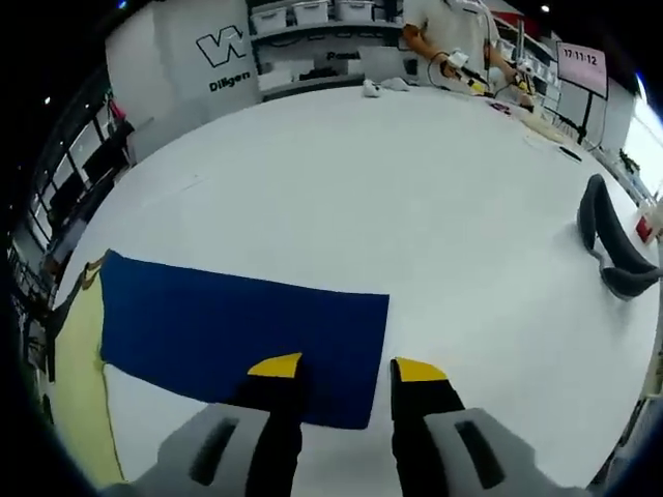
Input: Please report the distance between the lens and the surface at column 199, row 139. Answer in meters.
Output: Approx. 0.491 m
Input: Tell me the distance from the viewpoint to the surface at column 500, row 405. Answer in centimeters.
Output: Approx. 8.8 cm
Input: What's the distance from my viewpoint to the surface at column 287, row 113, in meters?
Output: Approx. 0.474 m
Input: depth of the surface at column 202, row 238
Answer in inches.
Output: Approx. 8.0 in
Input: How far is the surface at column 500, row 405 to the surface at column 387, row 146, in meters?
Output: Approx. 0.328 m
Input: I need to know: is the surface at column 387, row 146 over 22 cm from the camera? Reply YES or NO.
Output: YES
